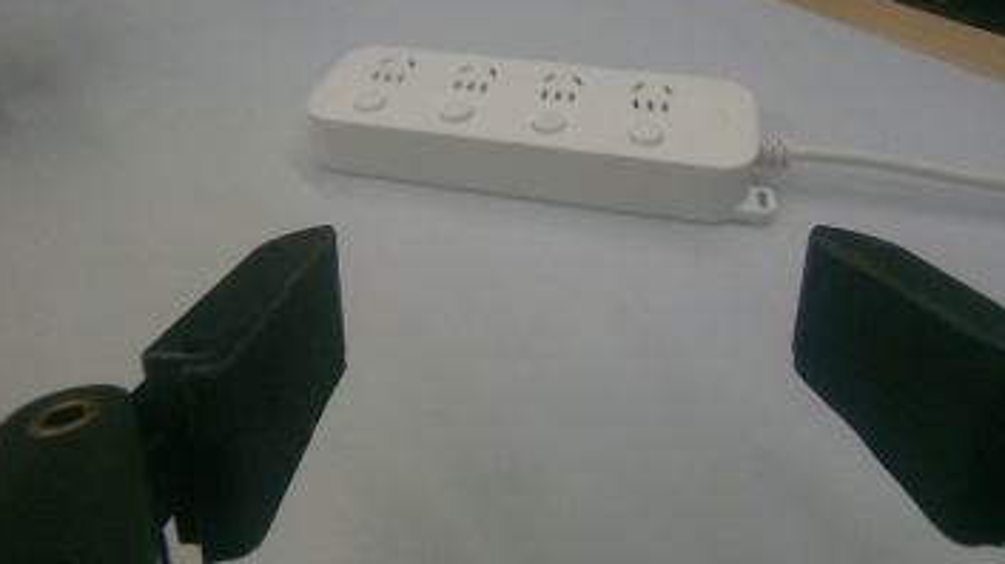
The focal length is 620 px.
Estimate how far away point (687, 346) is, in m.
0.225
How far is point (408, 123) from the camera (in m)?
0.274
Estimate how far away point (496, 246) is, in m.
0.263
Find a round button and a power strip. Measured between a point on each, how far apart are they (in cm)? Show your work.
Round button: pixel (548, 123), depth ≈ 26.7 cm
Power strip: pixel (599, 138), depth ≈ 26.2 cm
Difference in the image plane ≈ 2.2 cm
Depth difference = 26.7 - 26.2 = 0.5 cm
Distance = sqrt(difference in the image plane^2 + depth difference^2) = sqrt(2.2^2 + 0.5^2) = 2.3 cm
